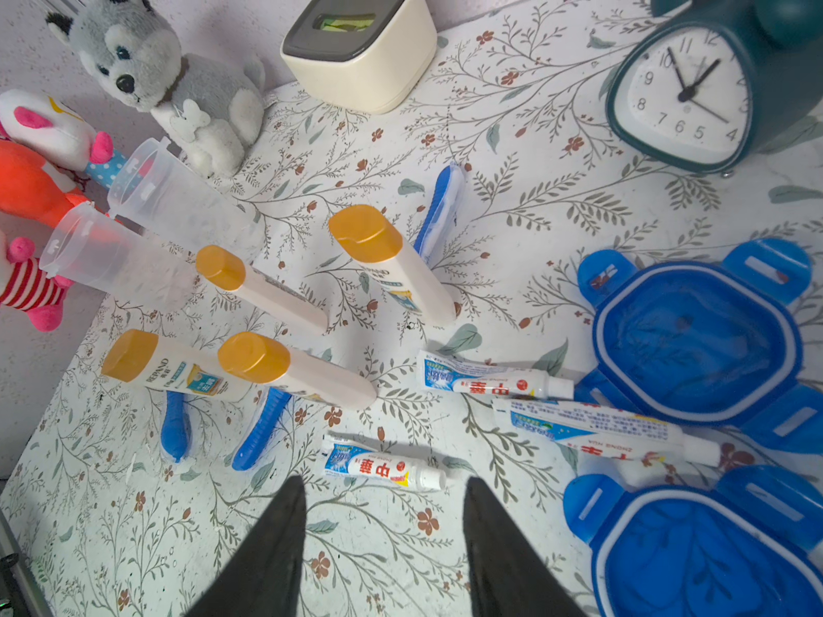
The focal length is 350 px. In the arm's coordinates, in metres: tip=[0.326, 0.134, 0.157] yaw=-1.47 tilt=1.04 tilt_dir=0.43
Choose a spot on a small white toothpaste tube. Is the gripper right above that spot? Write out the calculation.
Small white toothpaste tube: pixel (602, 431)
Spot straight below the gripper: (503, 501)
Error right in the picture ≈ 0.061 m
Error up in the picture ≈ 0.032 m
Picture right, in the arm's axes = (cos(yaw), sin(yaw)) = (cos(-1.47), sin(-1.47)) = (0.101, -0.995)
Picture up, in the arm's axes = (-sin(yaw), cos(yaw)) = (0.995, 0.101)
Move = error right × picture right + error up × picture up = 0.061 × (0.101, -0.995) + 0.032 × (0.995, 0.101) = (0.038, -0.057) m
New position = tip + move = (0.326, 0.134) + (0.038, -0.057) = (0.364, 0.077) m
Distance to move = √(0.038² + (-0.057)²) = 0.069 m
Lined up (within 0.02 m)? 0.069 ≥ 0.02, so no
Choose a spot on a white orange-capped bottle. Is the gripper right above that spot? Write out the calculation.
White orange-capped bottle: pixel (362, 230)
Spot straight below the gripper: (503, 501)
Error right in the picture ≈ -0.028 m
Error up in the picture ≈ 0.115 m
Picture right, in the arm's axes = (cos(yaw), sin(yaw)) = (cos(-1.47), sin(-1.47)) = (0.101, -0.995)
Picture up, in the arm's axes = (-sin(yaw), cos(yaw)) = (0.995, 0.101)
Move = error right × picture right + error up × picture up = -0.028 × (0.101, -0.995) + 0.115 × (0.995, 0.101) = (0.112, 0.039) m
New position = tip + move = (0.326, 0.134) + (0.112, 0.039) = (0.438, 0.173) m
Distance to move = √(0.112² + 0.039²) = 0.119 m
Lined up (within 0.02 m)? 0.119 ≥ 0.02, so no
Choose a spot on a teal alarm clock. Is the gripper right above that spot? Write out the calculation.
Teal alarm clock: pixel (729, 71)
Spot straight below the gripper: (503, 501)
Error right in the picture ≈ 0.156 m
Error up in the picture ≈ 0.184 m
Picture right, in the arm's axes = (cos(yaw), sin(yaw)) = (cos(-1.47), sin(-1.47)) = (0.101, -0.995)
Picture up, in the arm's axes = (-sin(yaw), cos(yaw)) = (0.995, 0.101)
Move = error right × picture right + error up × picture up = 0.156 × (0.101, -0.995) + 0.184 × (0.995, 0.101) = (0.199, -0.137) m
New position = tip + move = (0.326, 0.134) + (0.199, -0.137) = (0.525, -0.003) m
Distance to move = √(0.199² + (-0.137)²) = 0.242 m
Lined up (within 0.02 m)? 0.242 ≥ 0.02, so no
